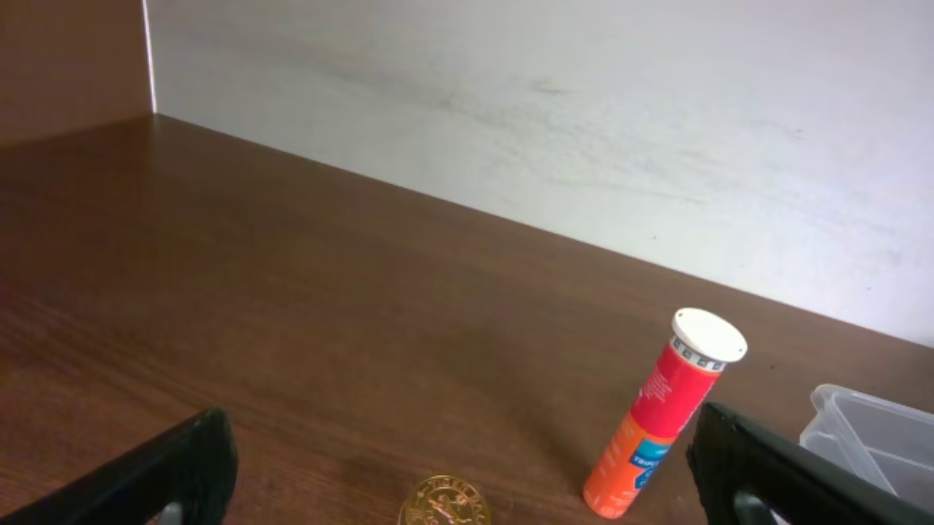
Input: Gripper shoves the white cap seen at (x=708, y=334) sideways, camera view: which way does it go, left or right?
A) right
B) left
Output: A
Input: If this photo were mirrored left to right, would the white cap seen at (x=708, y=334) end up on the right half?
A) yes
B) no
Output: B
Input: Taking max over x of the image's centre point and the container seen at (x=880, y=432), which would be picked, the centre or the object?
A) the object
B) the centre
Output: A
